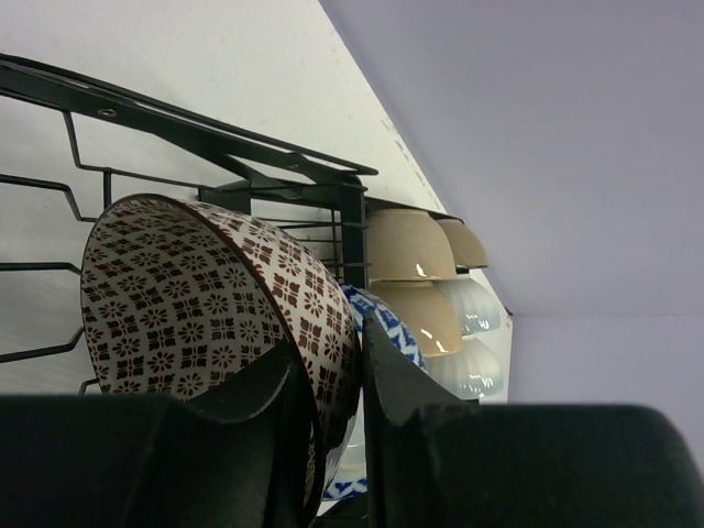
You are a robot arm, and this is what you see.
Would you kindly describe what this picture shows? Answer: A dark two-fingered gripper is at the rim of a brown-and-white patterned bowl in a black wire dish rack, with blue-and-white, beige and white dishes further back.
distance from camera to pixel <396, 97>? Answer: 22.3 inches
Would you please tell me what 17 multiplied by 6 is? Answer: 17 multiplied by 6 is 102.
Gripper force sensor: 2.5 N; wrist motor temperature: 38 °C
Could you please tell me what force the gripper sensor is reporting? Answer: The gripper force sensor reports 2.5 N.
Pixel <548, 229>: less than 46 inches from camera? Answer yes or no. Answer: Yes
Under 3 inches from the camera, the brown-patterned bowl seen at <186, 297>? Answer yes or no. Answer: No
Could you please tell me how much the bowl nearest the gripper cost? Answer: I'm afraid the bowl's price can't be told from a photo.
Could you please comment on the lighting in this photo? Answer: Rather dim, with a dark gripper.
